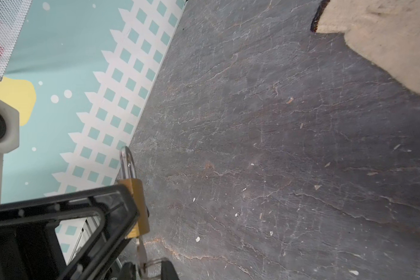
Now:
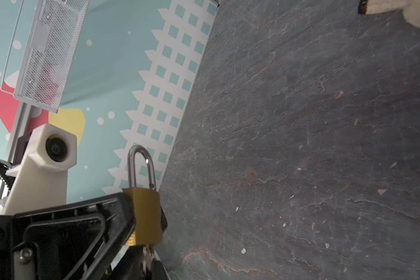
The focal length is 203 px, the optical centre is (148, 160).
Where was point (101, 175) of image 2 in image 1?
[52, 159]
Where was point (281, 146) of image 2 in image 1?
[238, 142]
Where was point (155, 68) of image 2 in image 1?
[120, 51]
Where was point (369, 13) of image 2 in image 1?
[318, 31]
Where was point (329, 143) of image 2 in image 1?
[279, 143]
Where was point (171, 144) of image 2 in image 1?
[131, 132]
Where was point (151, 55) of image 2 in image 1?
[116, 36]
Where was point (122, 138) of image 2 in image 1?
[79, 121]
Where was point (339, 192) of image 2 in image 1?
[284, 186]
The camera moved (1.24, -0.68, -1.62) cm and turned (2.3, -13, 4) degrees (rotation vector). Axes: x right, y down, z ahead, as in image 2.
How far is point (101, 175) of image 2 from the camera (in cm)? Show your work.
In image 1: (52, 159)
Lens distortion: small
Corrected for the turn = (52, 159) rotated by (-2.3, 13, -4) degrees = (104, 172)
Disparity in x = 104 - 101 = 3 px, too small to triangulate
Estimated depth ~ 64.3 cm
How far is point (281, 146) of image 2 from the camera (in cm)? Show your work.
In image 1: (238, 142)
Lens distortion: small
Corrected for the turn = (238, 142) rotated by (-2.3, 13, -4) degrees = (298, 139)
Disparity in x = 298 - 281 = 17 px
Pixels from centre = 298 - 148 = 150 px
Depth = (focal length * move right - pixels from centre * move ahead) / disparity = (203 * 1.24 - 150 * (-1.62)) / 17 = (251.72 - (-243)) / 17 = 494.72 / 17 = 29.1 cm
